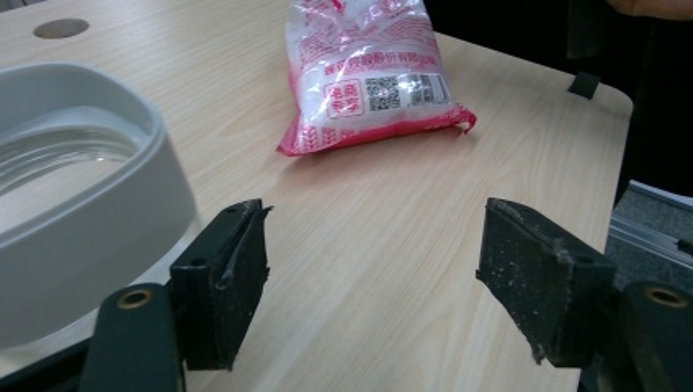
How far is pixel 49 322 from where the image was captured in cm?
9.4

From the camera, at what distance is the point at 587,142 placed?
0.284m

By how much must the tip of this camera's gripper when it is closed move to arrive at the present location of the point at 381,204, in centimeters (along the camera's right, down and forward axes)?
(1.3, -0.2, 11.3)

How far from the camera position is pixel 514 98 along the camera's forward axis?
0.320 meters

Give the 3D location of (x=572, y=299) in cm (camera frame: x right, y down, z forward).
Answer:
(4.4, 2.0, 6.9)

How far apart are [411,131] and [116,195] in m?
0.200

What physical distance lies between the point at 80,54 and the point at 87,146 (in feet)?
0.897

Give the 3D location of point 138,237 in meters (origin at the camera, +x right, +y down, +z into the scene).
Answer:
(-0.060, 0.012, 0.102)

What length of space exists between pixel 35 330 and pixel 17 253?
0.097 feet

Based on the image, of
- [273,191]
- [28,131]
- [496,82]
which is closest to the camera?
[28,131]

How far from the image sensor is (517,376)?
16.1cm

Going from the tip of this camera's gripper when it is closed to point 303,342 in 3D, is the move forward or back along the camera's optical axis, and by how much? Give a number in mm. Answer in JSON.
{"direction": "forward", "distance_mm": 52}

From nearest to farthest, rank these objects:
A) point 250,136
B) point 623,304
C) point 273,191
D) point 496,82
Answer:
point 623,304, point 273,191, point 250,136, point 496,82

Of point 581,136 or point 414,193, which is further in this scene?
point 581,136

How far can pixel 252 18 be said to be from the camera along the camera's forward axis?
40.3cm

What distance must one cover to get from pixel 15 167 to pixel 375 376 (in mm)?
162

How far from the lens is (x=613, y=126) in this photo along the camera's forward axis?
0.301 meters

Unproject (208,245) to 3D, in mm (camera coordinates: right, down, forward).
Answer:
(-29, 10, 75)

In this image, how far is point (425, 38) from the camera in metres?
0.267

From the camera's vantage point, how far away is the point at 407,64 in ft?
0.793

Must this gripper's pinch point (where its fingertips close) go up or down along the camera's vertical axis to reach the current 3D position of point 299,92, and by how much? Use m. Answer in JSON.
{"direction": "up", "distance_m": 0.079}

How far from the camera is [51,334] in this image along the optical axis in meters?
0.097

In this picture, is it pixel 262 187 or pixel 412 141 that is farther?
pixel 412 141

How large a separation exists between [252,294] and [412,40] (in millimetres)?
231

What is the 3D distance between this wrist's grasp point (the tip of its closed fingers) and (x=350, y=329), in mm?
81

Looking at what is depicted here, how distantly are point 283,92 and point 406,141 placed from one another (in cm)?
11.6

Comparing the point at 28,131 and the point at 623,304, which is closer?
the point at 623,304
